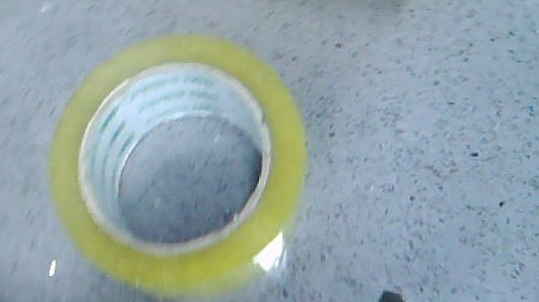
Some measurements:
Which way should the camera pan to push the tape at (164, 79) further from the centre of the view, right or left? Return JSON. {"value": "right"}
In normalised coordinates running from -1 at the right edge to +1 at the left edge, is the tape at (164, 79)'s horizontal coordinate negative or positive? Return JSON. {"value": "positive"}
